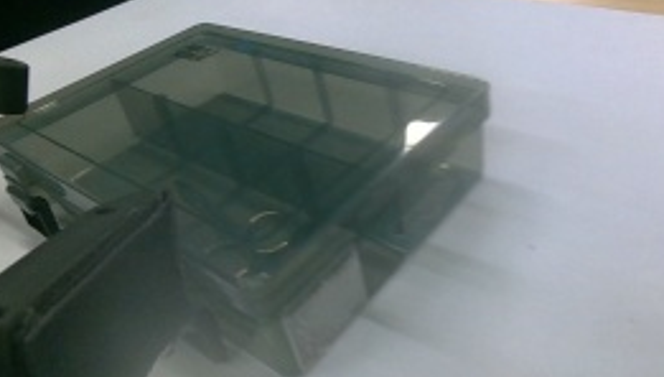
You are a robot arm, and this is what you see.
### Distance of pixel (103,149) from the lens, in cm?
31.7 cm from the camera.

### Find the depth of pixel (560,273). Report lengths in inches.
The camera is 7.6 in from pixel (560,273).

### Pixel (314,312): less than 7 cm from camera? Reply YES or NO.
NO

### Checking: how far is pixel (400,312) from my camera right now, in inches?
I'd say 7.7 in.

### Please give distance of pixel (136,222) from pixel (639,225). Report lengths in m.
That's roughly 0.188 m.

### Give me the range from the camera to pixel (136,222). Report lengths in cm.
Around 8.5 cm.

